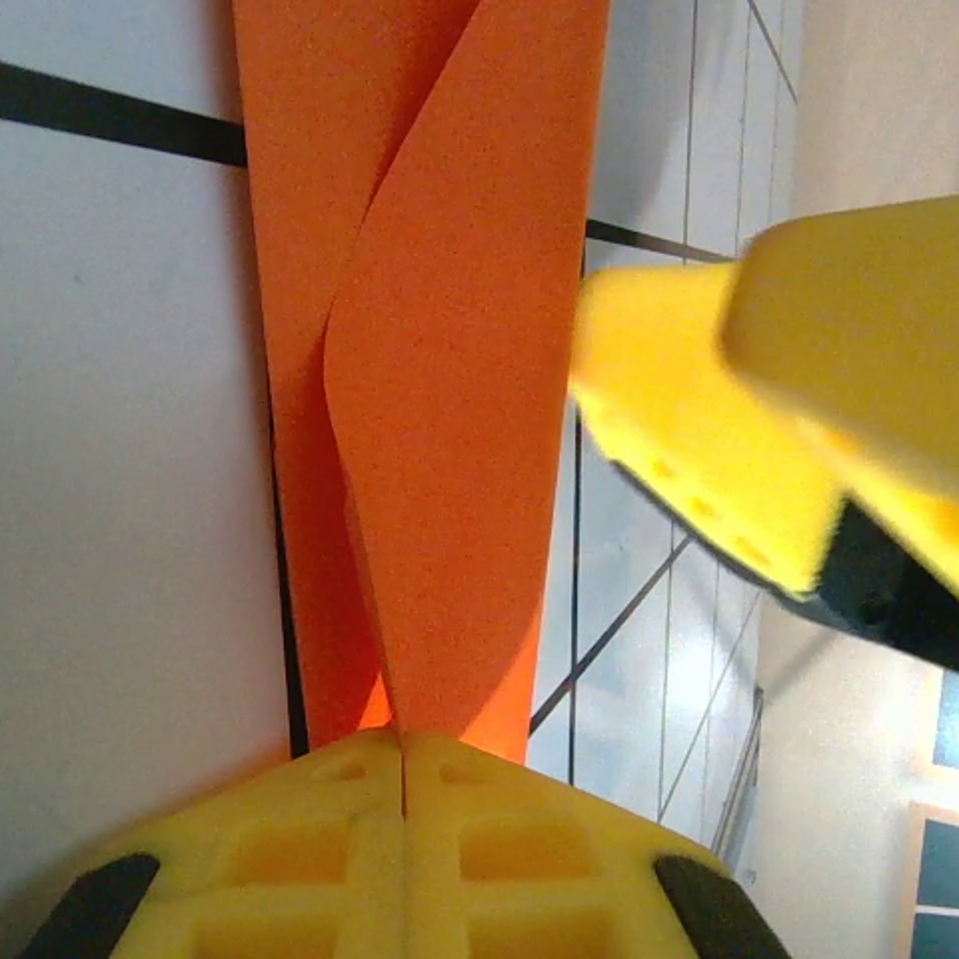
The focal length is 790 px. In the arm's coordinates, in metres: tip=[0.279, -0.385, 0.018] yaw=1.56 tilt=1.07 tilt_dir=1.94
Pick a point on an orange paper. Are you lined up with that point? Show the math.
Orange paper: pixel (422, 128)
Going straight down, the gripper lands at: (323, 751)
Gap right in the image ~ 0.010 m
Gap up in the image ~ 0.076 m
Image right, in the arm's axes = (cos(yaw), sin(yaw)) = (cos(1.56), sin(1.56)) = (0.011, 1.000)
Image up, in the arm's axes = (-sin(yaw), cos(yaw)) = (-1.000, 0.011)
Move = gap right * image right + gap up * image up = 0.010 * (0.011, 1.000) + 0.076 * (-1.000, 0.011) = (-0.076, 0.011) m
Target = tip + move = (0.279, -0.385) + (-0.076, 0.011) = (0.203, -0.374) m
Distance to move = sqrt((-0.076)**2 + 0.011**2) = 0.077 m
Lined up (within 0.02 m)? 0.077 >= 0.02, so no
